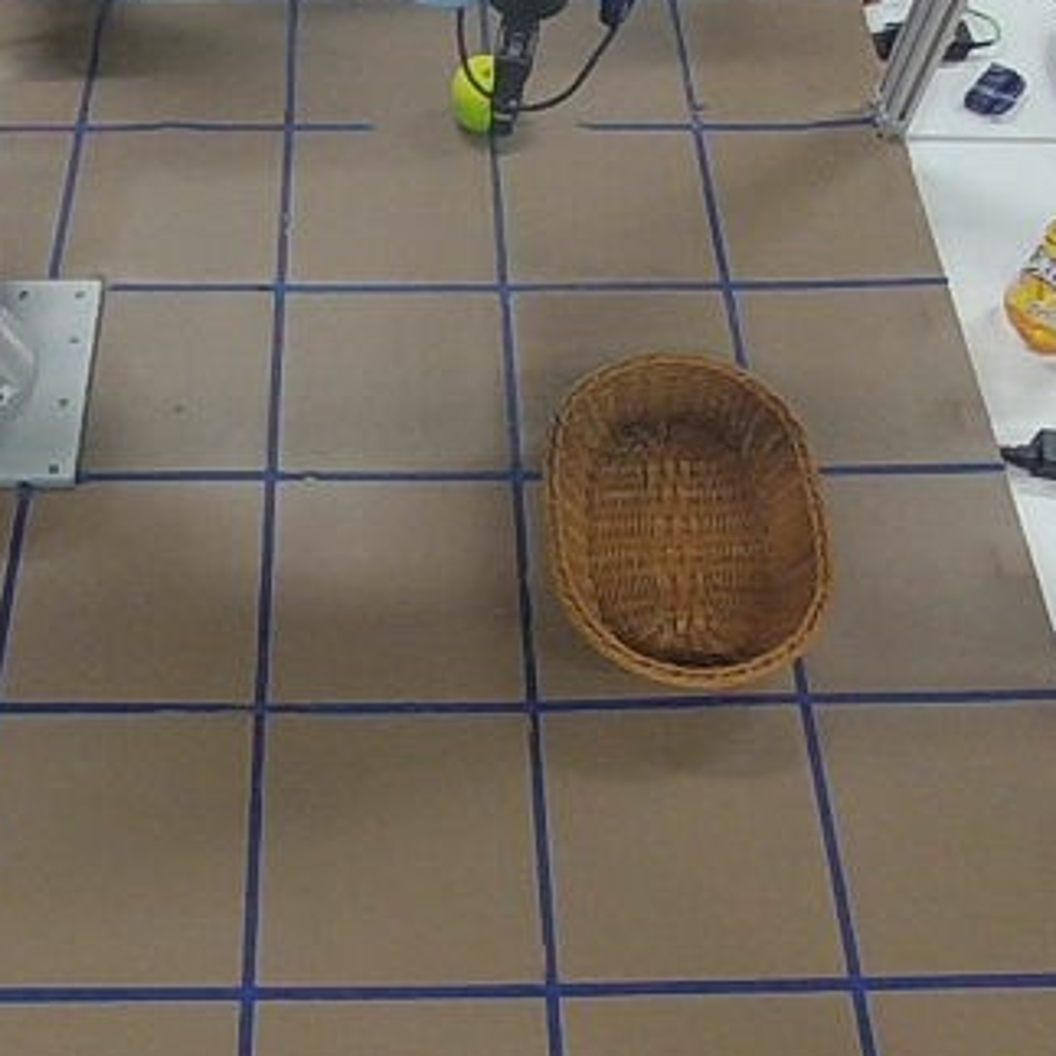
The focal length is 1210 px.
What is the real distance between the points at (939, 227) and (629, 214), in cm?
39.3
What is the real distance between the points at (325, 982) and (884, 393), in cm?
79.1
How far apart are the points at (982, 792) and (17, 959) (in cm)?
80.7
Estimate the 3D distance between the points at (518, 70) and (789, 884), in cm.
71.5
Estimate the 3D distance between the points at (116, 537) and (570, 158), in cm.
69.1
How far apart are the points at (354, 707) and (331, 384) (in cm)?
35.2
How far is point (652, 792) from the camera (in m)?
1.022
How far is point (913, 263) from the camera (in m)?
1.308
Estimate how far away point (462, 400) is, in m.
1.224
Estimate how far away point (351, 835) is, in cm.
100.6
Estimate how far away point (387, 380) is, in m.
1.234
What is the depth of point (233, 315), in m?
1.278
